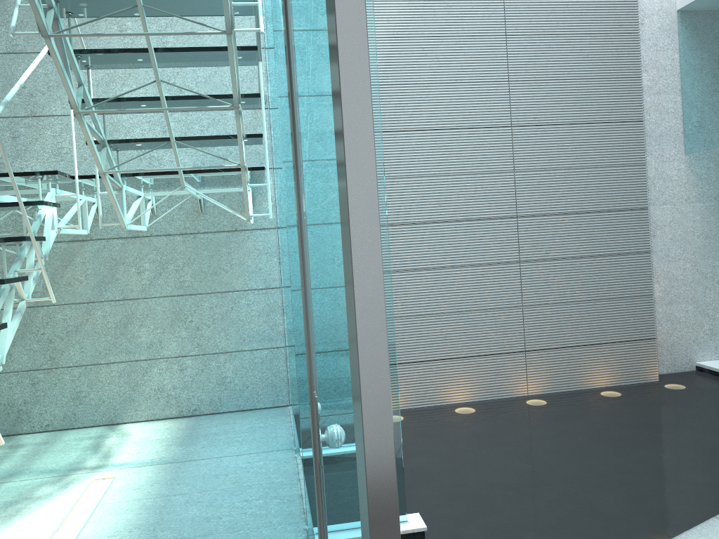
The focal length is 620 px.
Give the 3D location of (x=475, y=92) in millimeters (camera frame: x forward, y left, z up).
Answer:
(4221, -788, 1056)

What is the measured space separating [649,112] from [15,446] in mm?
4835

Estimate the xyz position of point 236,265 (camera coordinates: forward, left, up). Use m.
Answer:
(4.16, 0.82, -0.12)

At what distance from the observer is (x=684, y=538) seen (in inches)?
85.2

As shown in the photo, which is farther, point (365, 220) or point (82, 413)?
point (82, 413)

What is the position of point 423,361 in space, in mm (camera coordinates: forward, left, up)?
(4209, -435, -770)

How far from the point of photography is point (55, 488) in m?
3.02

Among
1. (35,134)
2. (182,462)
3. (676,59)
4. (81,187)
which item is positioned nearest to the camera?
(182,462)

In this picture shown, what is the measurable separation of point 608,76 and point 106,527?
4.08 m

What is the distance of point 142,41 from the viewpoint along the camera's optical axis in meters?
4.06

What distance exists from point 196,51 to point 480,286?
8.15 feet

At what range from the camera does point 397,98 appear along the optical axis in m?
4.15

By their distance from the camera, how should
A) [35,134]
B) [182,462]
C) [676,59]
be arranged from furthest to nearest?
[676,59], [35,134], [182,462]

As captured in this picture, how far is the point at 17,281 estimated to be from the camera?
2.37 metres

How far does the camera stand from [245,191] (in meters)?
3.07

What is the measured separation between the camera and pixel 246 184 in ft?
9.91

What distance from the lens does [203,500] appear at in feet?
9.08

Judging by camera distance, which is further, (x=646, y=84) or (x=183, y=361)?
(x=646, y=84)

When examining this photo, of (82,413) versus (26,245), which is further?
(82,413)

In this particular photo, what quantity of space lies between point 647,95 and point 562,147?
89 centimetres

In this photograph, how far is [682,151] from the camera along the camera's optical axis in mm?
4670

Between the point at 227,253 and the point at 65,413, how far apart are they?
1.45 metres

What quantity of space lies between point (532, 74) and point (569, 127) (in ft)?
1.47
